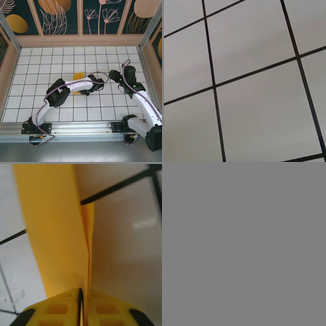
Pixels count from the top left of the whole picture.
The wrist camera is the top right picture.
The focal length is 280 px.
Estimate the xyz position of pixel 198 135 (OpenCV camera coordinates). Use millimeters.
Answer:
(-52, 62, 308)

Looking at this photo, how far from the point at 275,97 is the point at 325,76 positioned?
0.170 feet

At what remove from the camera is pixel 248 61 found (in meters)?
0.314

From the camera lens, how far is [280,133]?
10.69 inches

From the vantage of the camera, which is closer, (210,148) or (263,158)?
(263,158)

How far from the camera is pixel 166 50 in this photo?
37.4cm

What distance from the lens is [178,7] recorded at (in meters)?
0.391

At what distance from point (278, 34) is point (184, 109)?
139 millimetres

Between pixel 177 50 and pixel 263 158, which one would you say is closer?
pixel 263 158

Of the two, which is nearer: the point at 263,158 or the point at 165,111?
the point at 263,158

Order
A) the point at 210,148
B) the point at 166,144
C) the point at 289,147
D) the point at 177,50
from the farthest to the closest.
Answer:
the point at 177,50
the point at 166,144
the point at 210,148
the point at 289,147

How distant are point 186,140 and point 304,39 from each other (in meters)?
0.172

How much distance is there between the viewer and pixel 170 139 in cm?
32.3

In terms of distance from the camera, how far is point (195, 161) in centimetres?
29.9

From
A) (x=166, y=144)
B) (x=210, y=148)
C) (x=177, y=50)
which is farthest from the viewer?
(x=177, y=50)

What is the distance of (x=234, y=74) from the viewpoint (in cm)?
31.5

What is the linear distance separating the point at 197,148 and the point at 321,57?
0.163 m

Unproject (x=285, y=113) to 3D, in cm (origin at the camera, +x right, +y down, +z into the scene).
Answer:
(4.0, 3.2, 27.6)

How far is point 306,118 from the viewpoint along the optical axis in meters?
0.266

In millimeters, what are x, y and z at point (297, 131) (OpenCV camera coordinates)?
(49, 48, 266)

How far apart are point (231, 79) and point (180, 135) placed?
0.291ft

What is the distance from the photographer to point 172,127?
327 mm

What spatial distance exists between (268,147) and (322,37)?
12.3cm
